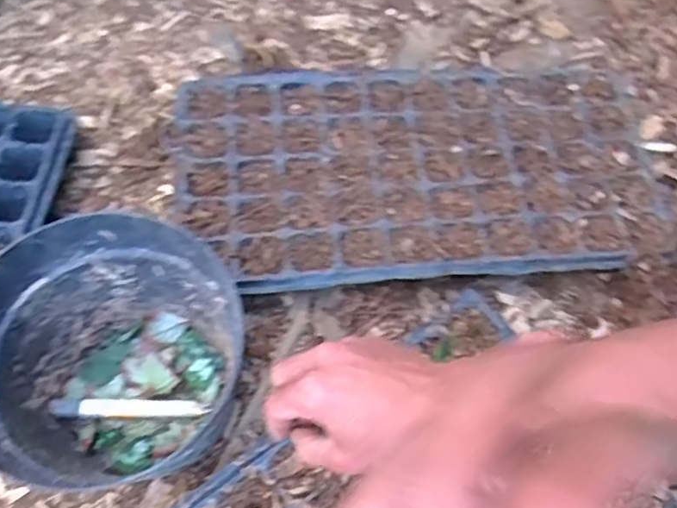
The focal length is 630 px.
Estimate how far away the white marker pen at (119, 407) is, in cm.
58.2
